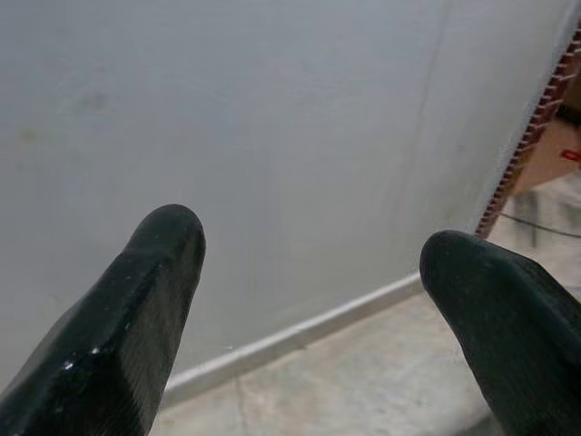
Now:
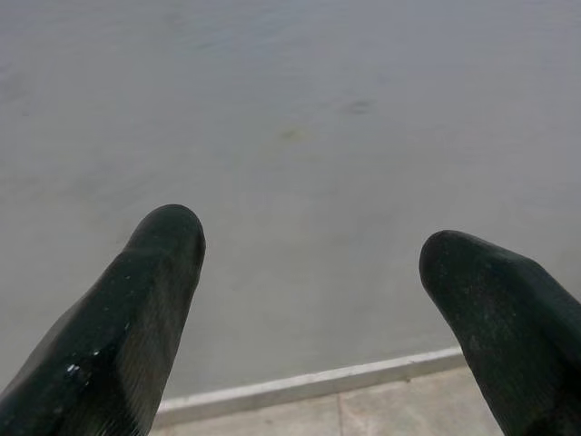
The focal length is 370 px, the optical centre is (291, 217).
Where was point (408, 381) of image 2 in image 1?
[304, 348]
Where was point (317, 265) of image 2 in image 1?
hidden
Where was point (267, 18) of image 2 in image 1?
out of view
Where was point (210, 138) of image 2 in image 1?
out of view
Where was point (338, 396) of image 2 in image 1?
[237, 380]
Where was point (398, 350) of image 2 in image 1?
[282, 321]
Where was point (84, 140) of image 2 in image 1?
out of view
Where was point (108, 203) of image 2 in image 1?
out of view
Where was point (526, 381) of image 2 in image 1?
on the gripper
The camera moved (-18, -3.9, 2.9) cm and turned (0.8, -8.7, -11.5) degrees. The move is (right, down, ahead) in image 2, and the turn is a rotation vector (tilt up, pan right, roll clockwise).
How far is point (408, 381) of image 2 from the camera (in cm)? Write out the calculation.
In image 1: (304, 348)
Lens distortion: small
Without the rotation = (304, 348) rotated by (-0.8, 8.7, 11.5) degrees = (333, 361)
Disparity in x = 333 - 408 = -75 px
Pixels from centre = 333 - 291 = 42 px
Depth = (focal length * move right - pixels from centre * move ahead) / disparity = (370 * (-18) - 42 * 2.9) / (-75) = (-6660 - 121.8) / (-75) = -6781.8 / (-75) = 90.4 cm
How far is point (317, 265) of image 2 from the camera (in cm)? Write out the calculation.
In image 1: hidden, so can't triangulate
Depth ~ 53.1 cm
